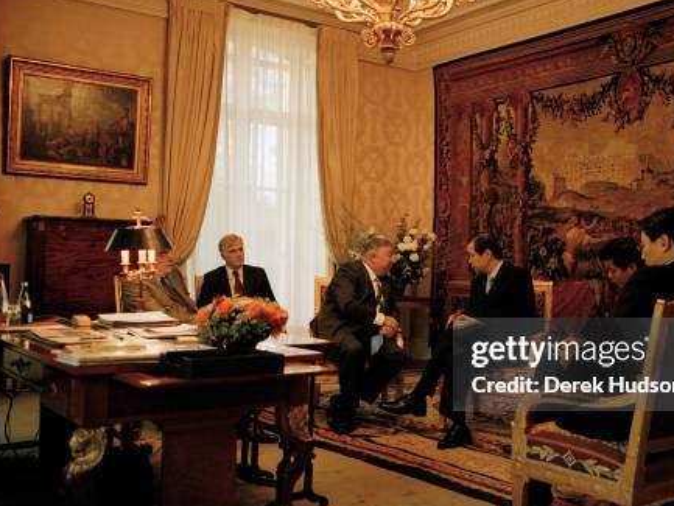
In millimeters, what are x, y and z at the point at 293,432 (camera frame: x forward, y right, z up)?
(3418, -191, -790)

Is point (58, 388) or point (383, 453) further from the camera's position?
point (383, 453)

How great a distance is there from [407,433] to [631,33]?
4.45 metres

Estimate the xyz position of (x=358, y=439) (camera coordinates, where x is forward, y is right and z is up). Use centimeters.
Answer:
(539, 15, -130)

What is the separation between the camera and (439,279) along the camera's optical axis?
9.44m

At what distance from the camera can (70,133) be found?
759 centimetres

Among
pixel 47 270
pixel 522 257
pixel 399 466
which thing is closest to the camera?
pixel 399 466

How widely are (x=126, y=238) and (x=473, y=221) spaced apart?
499 cm

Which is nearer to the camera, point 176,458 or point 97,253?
point 176,458

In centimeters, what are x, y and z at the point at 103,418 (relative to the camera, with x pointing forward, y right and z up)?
(292, -87, -62)

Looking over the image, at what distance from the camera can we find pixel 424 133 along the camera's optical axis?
975 cm

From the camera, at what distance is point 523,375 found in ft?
19.6

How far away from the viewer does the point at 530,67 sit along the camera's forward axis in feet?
27.5

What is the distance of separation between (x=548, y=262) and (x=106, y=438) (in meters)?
5.97

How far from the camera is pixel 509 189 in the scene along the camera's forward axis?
8.60 metres

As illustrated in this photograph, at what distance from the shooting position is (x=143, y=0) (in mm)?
7980

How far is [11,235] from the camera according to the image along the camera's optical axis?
24.1 ft

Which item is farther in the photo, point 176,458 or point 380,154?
point 380,154

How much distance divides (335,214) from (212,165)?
1603 mm

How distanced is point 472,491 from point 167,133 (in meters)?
5.23

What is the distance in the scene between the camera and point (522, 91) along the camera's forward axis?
8480 mm

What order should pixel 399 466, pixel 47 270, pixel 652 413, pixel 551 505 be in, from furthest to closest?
pixel 47 270 → pixel 399 466 → pixel 551 505 → pixel 652 413

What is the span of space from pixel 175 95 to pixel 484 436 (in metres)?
4.76
